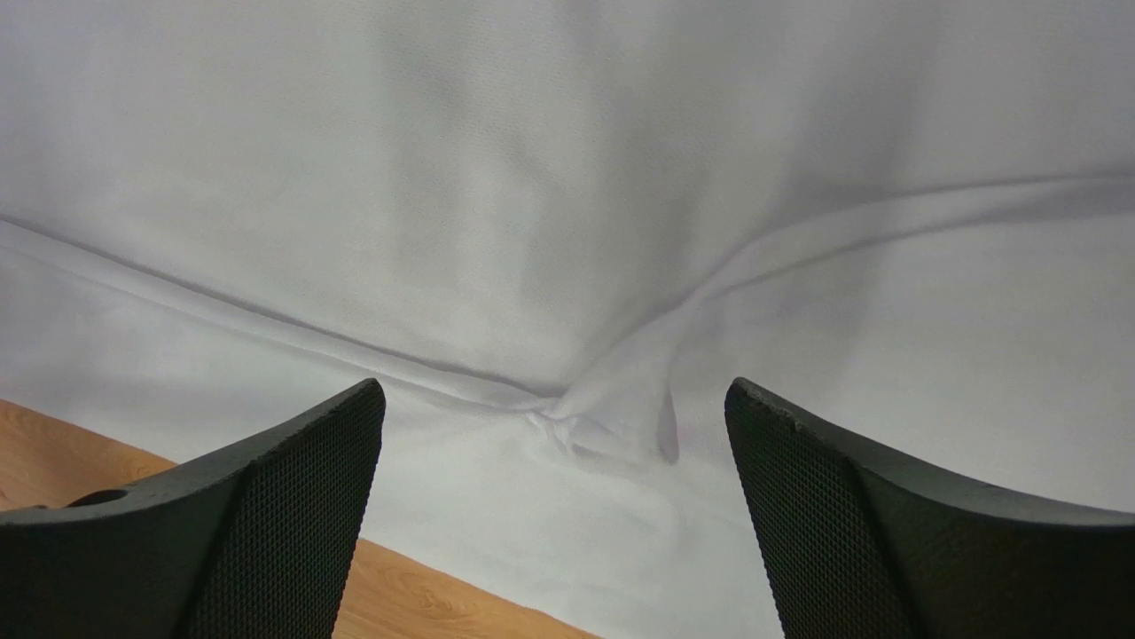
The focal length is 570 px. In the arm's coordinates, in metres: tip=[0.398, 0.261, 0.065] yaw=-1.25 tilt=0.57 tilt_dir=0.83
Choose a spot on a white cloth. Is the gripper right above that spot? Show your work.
White cloth: pixel (557, 209)
Where the gripper would land: (602, 317)
Error right in the image ≈ -0.014 m
Error up in the image ≈ 0.036 m
Image right, in the arm's axes = (cos(yaw), sin(yaw)) = (cos(-1.25), sin(-1.25)) = (0.315, -0.949)
Image up, in the arm's axes = (-sin(yaw), cos(yaw)) = (0.949, 0.315)
Move = error right · image right + error up · image up = -0.014 · (0.315, -0.949) + 0.036 · (0.949, 0.315) = (0.030, 0.025) m
Goal = tip + move = (0.398, 0.261) + (0.030, 0.025) = (0.428, 0.286) m
Length of the move = √(0.030² + 0.025²) = 0.039 m
Lined up (within 0.02 m)? 0.039 ≥ 0.02, so no
